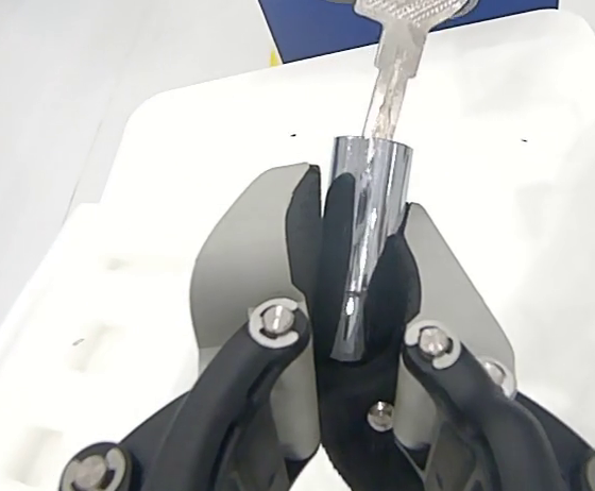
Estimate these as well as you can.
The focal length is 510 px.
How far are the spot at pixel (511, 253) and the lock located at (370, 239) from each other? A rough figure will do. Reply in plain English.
It comes to 35 cm.

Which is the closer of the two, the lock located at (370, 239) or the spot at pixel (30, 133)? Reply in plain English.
It's the lock located at (370, 239).

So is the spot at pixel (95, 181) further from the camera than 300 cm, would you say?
No.

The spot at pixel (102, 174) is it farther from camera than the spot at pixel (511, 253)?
Yes.

